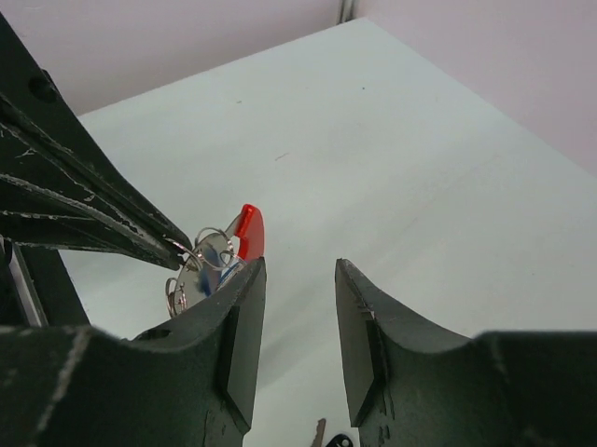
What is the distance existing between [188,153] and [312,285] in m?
0.276

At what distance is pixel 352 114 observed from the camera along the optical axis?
61.9cm

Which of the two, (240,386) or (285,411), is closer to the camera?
(240,386)

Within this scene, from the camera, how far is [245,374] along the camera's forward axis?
9.9cm

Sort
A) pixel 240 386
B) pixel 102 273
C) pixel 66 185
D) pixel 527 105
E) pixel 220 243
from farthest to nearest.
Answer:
pixel 527 105 → pixel 102 273 → pixel 220 243 → pixel 66 185 → pixel 240 386

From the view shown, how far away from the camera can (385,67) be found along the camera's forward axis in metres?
0.701

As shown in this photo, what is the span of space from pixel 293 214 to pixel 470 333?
0.856 ft

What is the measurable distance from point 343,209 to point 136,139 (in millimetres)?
330

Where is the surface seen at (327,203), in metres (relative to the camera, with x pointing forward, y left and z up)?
(0.510, -0.035, 0.031)

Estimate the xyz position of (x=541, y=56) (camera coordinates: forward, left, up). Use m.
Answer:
(0.553, -0.366, 0.261)

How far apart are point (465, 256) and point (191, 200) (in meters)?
0.371

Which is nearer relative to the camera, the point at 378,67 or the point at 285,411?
the point at 285,411

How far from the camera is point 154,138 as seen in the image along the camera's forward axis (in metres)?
0.555

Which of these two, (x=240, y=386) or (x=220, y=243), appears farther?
(x=220, y=243)

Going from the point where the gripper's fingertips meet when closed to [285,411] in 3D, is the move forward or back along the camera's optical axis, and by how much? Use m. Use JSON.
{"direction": "forward", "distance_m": 0.207}

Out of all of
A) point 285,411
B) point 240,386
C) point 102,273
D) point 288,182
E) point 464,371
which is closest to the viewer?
point 464,371

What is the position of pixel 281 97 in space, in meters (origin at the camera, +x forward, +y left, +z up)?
(0.631, 0.037, 0.223)

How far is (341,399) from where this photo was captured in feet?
1.203

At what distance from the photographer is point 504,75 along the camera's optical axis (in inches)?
24.12

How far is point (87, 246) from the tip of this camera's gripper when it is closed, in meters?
0.094

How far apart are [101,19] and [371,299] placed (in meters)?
0.644

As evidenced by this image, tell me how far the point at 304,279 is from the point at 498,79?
49.8cm

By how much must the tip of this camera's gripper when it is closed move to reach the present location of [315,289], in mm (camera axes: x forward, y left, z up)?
(285, -17, -58)

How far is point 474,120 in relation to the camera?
2.065 feet

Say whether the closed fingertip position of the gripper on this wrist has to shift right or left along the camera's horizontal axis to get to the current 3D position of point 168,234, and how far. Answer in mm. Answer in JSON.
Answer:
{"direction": "left", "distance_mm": 58}

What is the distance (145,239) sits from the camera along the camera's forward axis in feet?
0.505

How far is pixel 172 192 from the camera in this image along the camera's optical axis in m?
0.499
